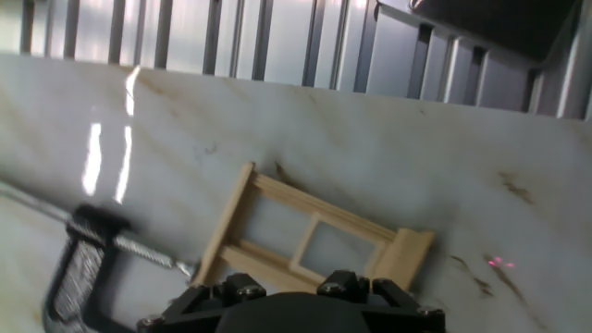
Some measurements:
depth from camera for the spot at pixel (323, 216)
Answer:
31.1 cm
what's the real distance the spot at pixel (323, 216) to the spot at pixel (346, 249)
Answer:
3.1 cm
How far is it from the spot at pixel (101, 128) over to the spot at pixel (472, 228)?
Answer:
29.9 cm
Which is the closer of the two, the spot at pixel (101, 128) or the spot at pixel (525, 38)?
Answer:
The spot at pixel (525, 38)
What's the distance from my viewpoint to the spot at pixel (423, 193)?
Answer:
30.5 cm
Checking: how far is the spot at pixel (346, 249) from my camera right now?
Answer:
31.6 cm
